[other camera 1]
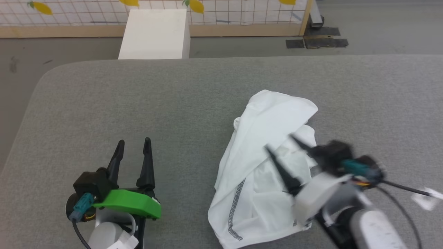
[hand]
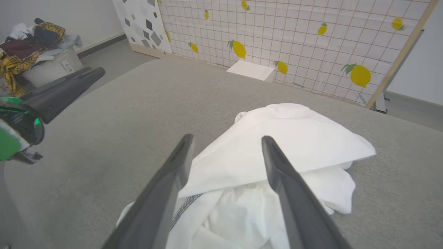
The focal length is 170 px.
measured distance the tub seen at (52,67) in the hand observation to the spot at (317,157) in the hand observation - 152.9 centimeters.
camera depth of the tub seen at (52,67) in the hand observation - 104.5 centimeters.
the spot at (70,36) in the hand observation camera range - 110.1 centimeters.
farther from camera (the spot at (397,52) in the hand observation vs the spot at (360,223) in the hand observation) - The spot at (397,52) in the hand observation.
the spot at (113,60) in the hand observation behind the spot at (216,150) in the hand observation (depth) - 124.1 centimeters.
